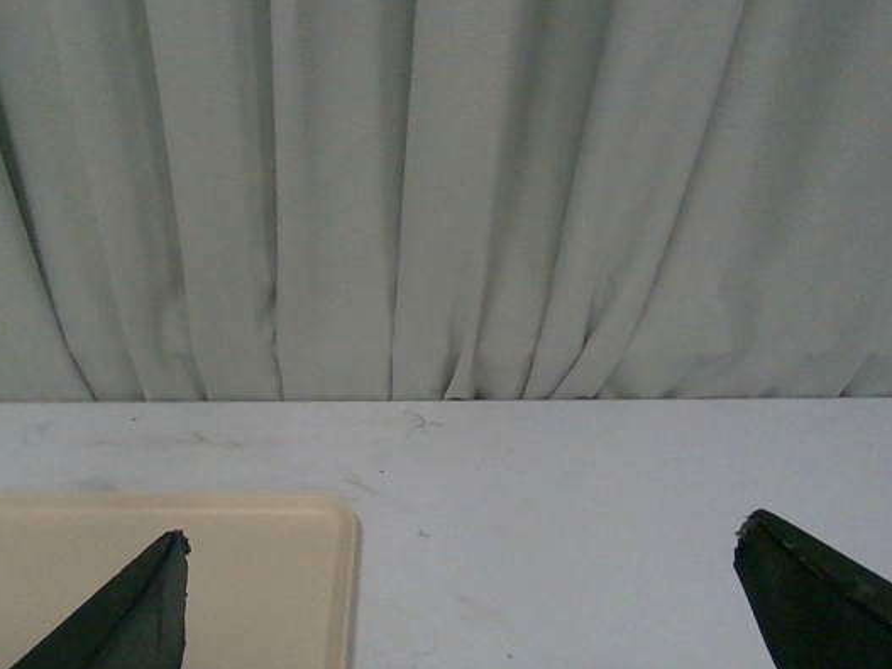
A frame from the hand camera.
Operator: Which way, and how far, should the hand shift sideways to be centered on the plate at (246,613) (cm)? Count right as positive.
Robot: -9.1
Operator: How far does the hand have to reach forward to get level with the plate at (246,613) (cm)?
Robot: 21.0
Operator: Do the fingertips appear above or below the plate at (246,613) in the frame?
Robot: above
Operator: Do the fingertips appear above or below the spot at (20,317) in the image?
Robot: below
